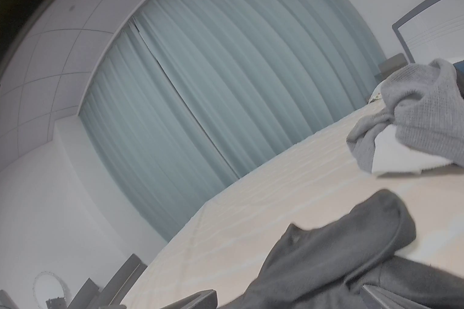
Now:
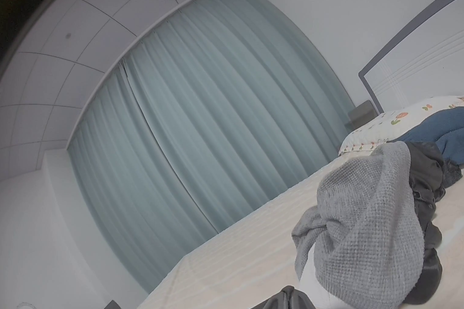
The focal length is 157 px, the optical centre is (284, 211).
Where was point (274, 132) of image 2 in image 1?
[301, 77]
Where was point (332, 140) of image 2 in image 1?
[361, 90]
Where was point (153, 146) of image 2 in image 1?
[172, 95]
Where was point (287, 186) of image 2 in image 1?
[313, 131]
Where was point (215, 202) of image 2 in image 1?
[238, 148]
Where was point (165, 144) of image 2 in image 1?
[185, 92]
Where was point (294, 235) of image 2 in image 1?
[349, 140]
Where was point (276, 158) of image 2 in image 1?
[303, 103]
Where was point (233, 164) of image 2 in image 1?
[258, 109]
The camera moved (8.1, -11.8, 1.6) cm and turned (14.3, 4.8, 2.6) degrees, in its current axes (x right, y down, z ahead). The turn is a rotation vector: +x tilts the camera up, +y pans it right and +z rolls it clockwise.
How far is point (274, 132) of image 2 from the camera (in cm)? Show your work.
Match in image 1: (301, 77)
Lens distortion: too large to triangulate
Depth ~ 123.7 cm
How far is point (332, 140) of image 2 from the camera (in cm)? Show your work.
Match in image 1: (361, 90)
Lens distortion: too large to triangulate
Depth ~ 130.5 cm
